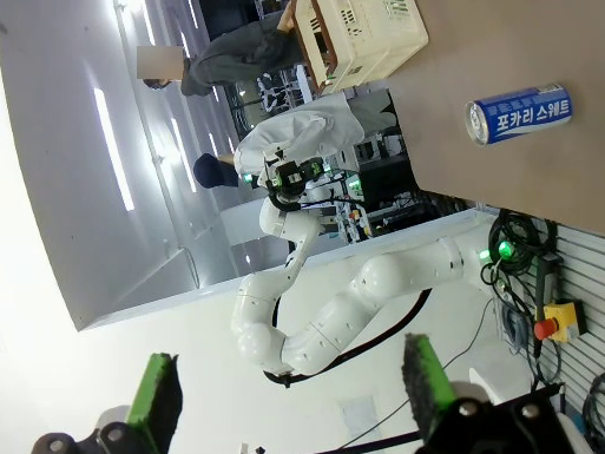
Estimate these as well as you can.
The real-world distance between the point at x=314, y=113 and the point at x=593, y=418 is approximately 1747 millimeters.
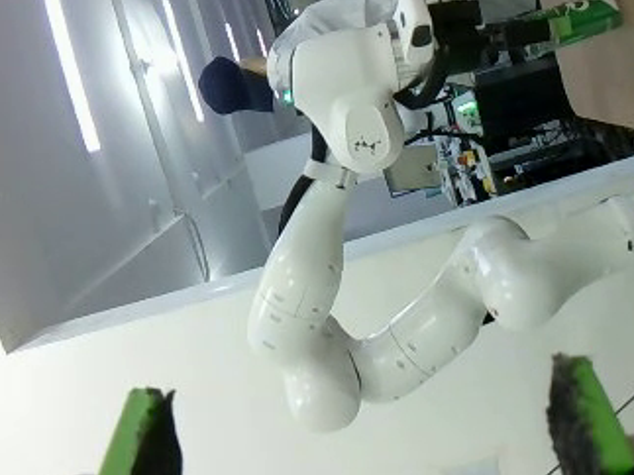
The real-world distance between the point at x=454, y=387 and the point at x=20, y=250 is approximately 1748 millimeters.
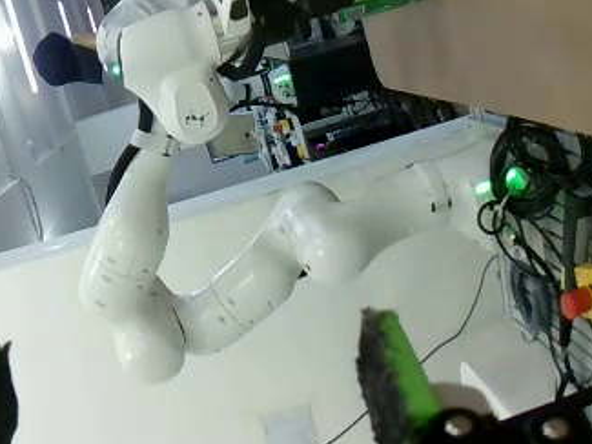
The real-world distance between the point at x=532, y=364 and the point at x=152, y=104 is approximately 856 millimeters.
